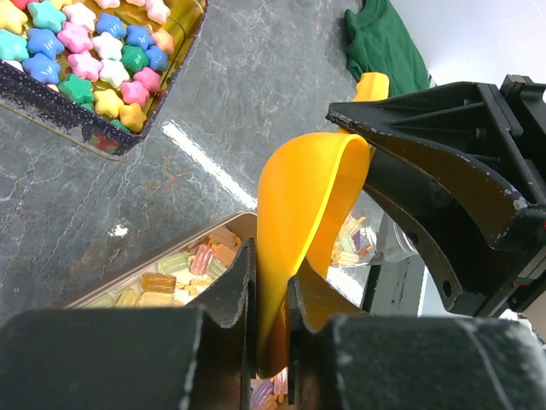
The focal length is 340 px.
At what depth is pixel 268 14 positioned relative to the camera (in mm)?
452

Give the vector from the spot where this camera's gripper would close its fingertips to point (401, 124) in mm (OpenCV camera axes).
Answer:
(66, -61, 24)

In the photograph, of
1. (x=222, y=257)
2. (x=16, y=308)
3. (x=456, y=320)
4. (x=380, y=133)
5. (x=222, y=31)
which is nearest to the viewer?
(x=456, y=320)

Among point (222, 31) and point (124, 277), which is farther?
point (222, 31)

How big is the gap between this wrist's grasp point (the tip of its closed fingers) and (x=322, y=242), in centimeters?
3.1

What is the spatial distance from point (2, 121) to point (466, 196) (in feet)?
0.962

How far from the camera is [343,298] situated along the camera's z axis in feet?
0.281

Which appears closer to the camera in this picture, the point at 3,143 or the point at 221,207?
the point at 3,143

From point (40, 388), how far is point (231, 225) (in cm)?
30.1

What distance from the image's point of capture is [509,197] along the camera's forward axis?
0.376 ft

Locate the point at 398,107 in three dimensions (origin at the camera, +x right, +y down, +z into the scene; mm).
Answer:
(68, -56, 188)

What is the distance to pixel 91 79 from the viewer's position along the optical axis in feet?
0.872

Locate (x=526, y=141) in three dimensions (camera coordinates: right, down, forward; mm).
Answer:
(111, -29, 148)

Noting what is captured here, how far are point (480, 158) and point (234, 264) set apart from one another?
109mm

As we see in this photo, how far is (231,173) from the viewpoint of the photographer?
1.170ft

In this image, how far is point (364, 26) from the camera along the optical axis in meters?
0.598

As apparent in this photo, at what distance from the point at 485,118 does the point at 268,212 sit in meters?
0.114

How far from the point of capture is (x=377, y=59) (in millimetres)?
587

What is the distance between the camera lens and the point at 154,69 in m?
0.304

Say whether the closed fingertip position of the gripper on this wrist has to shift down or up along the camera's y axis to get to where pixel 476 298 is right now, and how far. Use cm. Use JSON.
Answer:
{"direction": "down", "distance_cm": 2.2}

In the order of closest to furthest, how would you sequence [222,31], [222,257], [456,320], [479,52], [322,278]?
[456,320] → [322,278] → [222,257] → [222,31] → [479,52]

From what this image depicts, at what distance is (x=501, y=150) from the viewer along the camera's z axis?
0.451ft

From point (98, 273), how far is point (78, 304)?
0.029 meters

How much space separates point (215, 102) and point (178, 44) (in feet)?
0.215

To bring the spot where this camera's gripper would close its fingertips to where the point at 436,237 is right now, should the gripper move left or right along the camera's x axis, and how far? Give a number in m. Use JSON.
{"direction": "right", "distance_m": 0.079}

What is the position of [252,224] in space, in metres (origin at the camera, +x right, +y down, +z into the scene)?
(-0.024, 0.016, 0.306)
